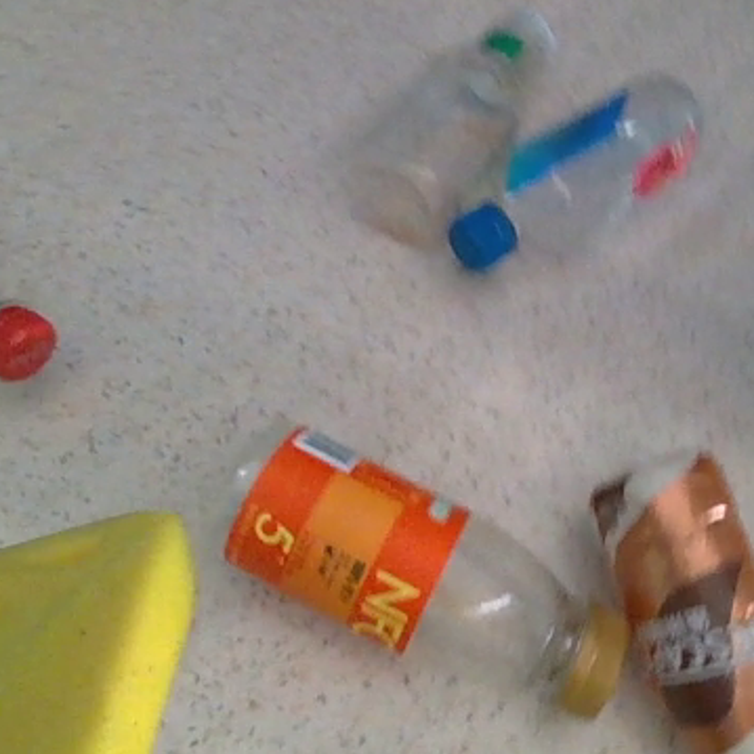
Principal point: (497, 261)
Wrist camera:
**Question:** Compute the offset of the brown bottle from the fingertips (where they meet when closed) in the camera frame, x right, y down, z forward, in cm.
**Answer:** (7.2, 9.1, 20.2)

